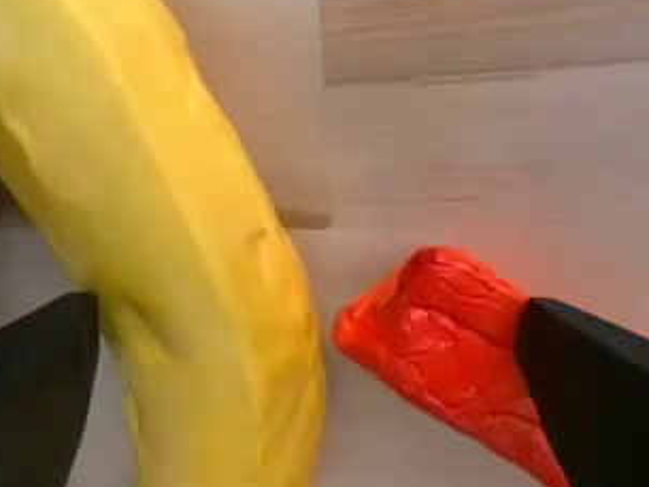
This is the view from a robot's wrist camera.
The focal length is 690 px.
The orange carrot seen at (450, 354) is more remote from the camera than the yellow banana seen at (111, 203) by 3 centimetres.
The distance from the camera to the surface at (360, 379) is 16 centimetres.
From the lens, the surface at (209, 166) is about 10 centimetres away.
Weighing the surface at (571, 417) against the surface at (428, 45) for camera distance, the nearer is the surface at (571, 417).
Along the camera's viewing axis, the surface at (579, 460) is 10 centimetres out.
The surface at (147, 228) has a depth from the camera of 10 centimetres.
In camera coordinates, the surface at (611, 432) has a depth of 9 centimetres.
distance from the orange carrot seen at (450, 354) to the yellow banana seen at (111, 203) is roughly 7 centimetres
